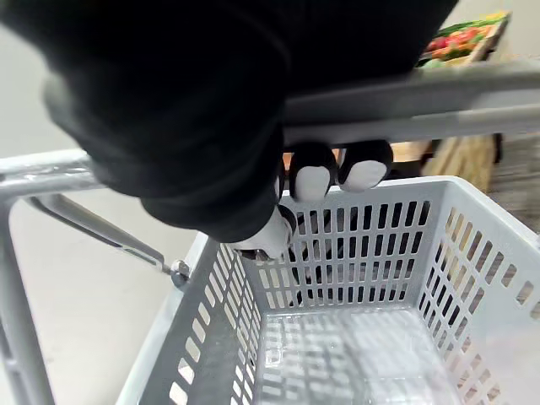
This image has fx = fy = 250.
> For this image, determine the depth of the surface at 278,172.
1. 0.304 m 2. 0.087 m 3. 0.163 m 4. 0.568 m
2
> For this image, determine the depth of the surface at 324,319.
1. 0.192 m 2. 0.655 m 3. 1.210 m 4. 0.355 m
4
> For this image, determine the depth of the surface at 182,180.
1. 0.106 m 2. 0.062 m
2
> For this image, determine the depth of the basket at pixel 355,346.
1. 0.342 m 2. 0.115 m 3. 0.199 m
1
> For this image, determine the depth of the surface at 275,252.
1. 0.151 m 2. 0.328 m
1
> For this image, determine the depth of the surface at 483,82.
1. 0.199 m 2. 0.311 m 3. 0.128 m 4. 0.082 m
4
